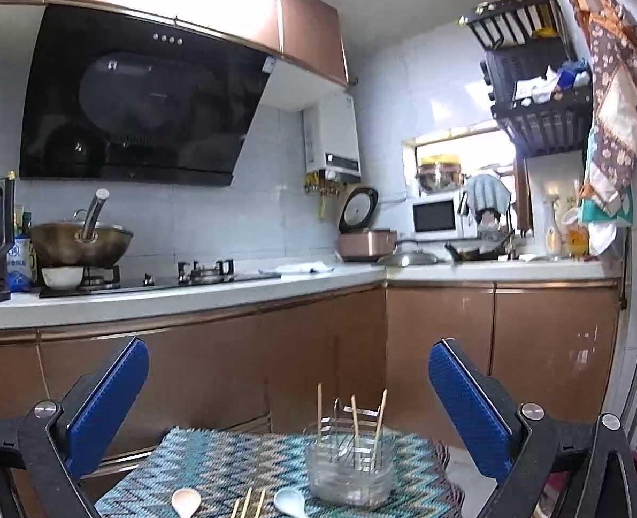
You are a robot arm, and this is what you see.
### Say the depth of the point at (x=308, y=500). [centimetres] Round it.
45 cm

### Which of these is closer to the viewer: the point at (x=236, y=257) or the point at (x=360, y=78)?
The point at (x=236, y=257)

### the point at (x=153, y=238) further from lens than the point at (x=271, y=367)
Yes

